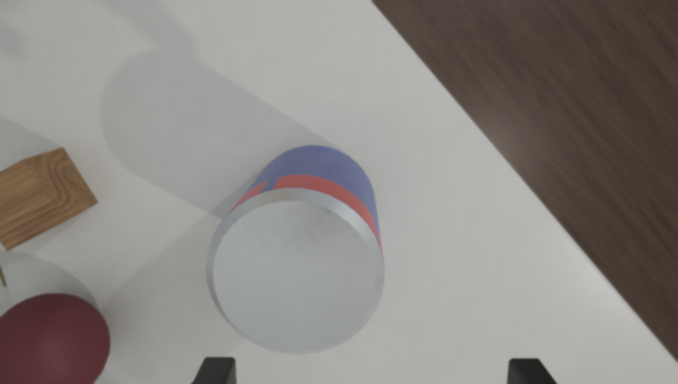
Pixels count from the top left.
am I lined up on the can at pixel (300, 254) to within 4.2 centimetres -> Yes
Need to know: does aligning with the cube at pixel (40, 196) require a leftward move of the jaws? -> Yes
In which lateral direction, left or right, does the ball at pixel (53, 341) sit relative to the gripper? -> Left
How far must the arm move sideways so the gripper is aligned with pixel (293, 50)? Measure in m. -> 0.034 metres left
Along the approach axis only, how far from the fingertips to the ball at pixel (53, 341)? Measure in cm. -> 13.2 centimetres
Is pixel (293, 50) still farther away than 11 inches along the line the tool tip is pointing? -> No
